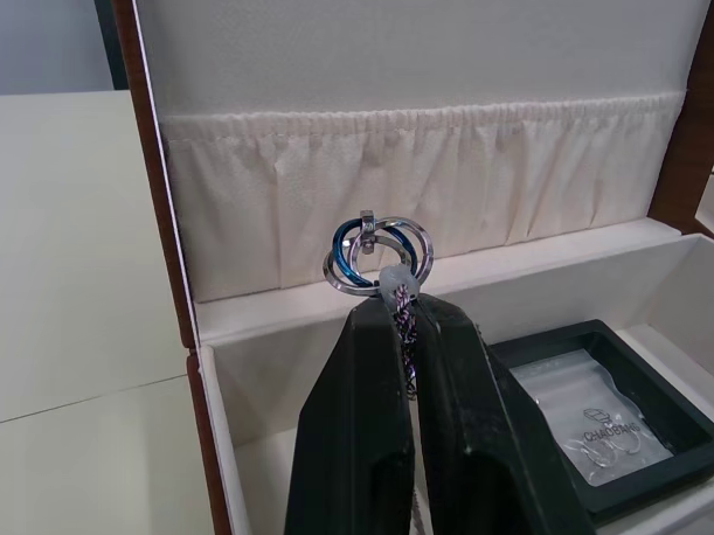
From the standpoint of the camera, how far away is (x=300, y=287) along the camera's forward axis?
16.7 cm

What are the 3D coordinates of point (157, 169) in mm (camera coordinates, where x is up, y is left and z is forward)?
(25, 51, 117)

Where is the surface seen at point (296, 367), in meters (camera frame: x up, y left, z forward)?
(-0.033, 0.020, 0.153)

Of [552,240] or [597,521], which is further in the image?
[552,240]

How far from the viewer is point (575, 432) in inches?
6.67

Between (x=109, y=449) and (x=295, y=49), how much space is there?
15.3 cm

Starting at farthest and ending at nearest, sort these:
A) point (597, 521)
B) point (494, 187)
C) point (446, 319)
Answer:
point (494, 187), point (597, 521), point (446, 319)

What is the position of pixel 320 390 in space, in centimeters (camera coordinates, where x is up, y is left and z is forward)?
(-1.9, 0.6, 7.2)

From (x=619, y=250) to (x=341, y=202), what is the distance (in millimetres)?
121

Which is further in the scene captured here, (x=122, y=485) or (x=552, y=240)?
(x=552, y=240)

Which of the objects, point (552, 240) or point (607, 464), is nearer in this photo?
point (607, 464)

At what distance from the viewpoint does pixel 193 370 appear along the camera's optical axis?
0.440 feet

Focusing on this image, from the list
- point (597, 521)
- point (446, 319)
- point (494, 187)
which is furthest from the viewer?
point (494, 187)

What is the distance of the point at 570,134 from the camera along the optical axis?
188 mm

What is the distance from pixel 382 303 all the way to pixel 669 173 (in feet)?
0.622

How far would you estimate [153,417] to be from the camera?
0.592 ft

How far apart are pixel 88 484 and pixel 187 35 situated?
14.9 cm

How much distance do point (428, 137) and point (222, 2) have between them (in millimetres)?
77

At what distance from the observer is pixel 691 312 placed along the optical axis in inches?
8.01

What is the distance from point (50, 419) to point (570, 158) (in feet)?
0.764

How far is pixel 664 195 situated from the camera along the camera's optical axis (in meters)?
0.214

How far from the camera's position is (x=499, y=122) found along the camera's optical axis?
0.172 metres

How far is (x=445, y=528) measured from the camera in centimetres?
6.6
